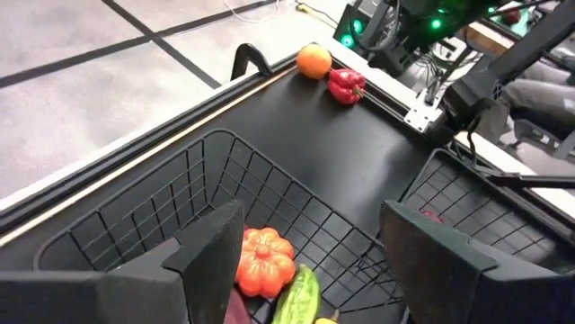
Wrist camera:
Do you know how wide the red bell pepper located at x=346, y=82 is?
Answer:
0.081 m
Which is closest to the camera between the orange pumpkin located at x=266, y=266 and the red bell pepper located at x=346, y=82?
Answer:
the orange pumpkin
